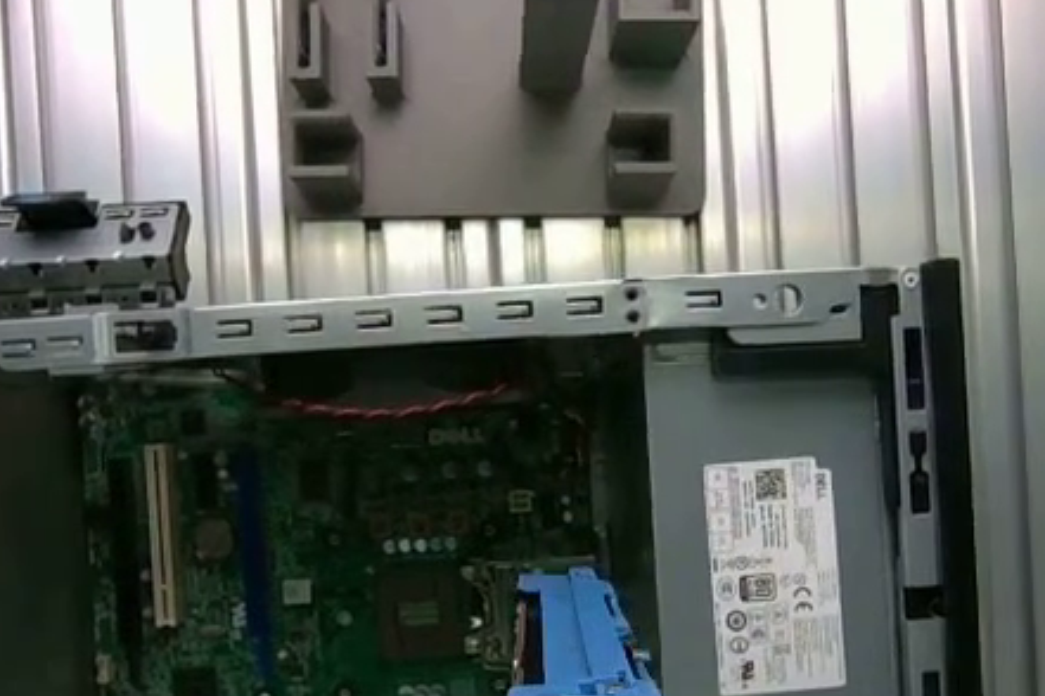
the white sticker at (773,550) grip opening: 4.2 cm
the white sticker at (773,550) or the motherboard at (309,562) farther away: the motherboard
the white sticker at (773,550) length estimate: 7.7 cm
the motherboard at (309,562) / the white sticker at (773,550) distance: 23.4 cm
